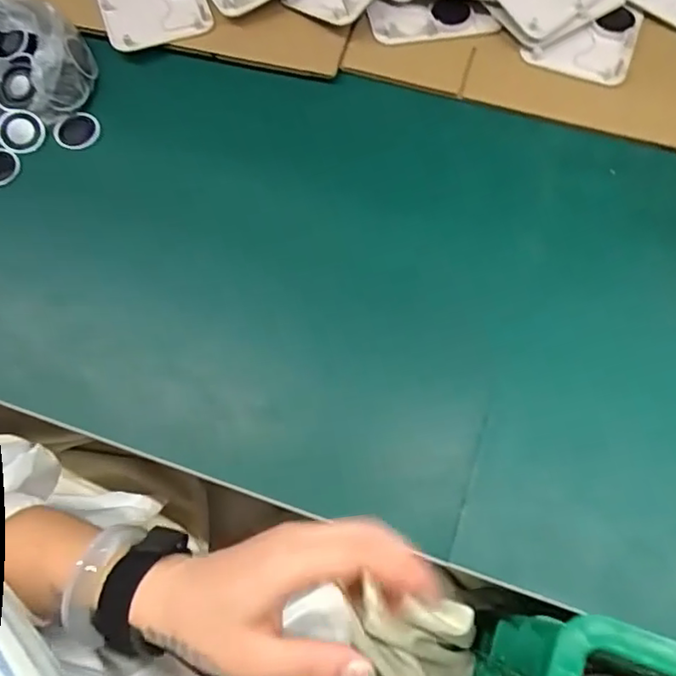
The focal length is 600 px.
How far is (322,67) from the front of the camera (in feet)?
1.852

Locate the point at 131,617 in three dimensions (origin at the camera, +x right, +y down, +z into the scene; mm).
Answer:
(-108, 147, 316)

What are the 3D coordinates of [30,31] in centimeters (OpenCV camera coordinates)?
(-28.7, -28.5, 56.0)

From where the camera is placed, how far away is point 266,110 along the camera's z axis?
1.859 ft

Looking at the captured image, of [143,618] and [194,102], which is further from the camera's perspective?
[194,102]

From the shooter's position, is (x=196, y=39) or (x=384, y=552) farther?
(x=196, y=39)

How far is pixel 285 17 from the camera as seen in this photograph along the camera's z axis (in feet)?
1.905

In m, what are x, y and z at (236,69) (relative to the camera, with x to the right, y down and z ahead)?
(-0.097, -0.257, 0.575)

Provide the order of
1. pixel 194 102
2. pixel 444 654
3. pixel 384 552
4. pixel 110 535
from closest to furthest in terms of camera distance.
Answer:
pixel 384 552
pixel 110 535
pixel 444 654
pixel 194 102

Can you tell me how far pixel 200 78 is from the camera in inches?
22.67

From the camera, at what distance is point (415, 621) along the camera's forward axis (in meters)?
0.493

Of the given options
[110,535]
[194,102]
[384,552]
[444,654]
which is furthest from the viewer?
[194,102]

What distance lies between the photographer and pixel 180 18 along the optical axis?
57.6 cm

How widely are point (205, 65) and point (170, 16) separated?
0.185ft

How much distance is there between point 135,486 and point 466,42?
1.751ft

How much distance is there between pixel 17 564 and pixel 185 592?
0.118 metres

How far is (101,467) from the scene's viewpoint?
57.6cm

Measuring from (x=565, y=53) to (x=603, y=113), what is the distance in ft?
0.222

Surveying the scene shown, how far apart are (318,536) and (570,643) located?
0.161m

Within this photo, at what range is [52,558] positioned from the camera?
0.351 metres

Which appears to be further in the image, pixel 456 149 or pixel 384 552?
pixel 456 149

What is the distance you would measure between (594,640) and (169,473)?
39.6cm

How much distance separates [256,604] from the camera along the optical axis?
292 millimetres
